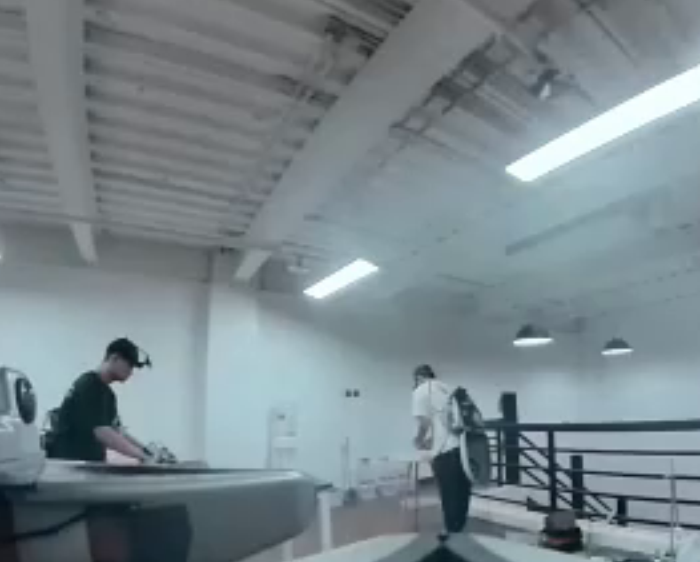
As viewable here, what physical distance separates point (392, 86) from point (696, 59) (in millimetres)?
1774

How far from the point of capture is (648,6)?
1.472 metres

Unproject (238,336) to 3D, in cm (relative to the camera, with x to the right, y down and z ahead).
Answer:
(-129.3, 62.1, 466.2)

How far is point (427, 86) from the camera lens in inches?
73.24

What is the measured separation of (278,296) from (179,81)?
309.1 cm

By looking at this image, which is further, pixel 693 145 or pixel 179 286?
pixel 179 286

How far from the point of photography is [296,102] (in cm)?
249.1

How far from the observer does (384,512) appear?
4206 millimetres

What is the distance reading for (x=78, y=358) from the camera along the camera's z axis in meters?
3.968

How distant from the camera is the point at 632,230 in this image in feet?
10.126

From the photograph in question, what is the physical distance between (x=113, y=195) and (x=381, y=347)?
375.0 centimetres

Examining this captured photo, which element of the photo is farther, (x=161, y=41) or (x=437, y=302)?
(x=437, y=302)

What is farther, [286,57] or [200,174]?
[200,174]

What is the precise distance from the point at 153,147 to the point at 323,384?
3.328 m

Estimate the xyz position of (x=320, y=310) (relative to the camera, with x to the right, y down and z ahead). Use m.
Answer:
(-0.390, 0.380, 5.350)

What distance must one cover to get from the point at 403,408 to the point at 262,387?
2057 millimetres

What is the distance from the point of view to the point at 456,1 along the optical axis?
1.330 metres

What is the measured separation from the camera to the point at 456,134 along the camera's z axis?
272.9cm

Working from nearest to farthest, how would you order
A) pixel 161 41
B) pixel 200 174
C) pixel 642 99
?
pixel 642 99 → pixel 161 41 → pixel 200 174

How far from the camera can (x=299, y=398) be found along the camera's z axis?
488.5cm

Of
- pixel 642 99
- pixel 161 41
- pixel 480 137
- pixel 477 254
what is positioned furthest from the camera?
pixel 477 254

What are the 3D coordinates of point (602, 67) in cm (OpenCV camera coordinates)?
(138.3, -129.3, 192.2)

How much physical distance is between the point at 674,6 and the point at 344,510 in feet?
17.257
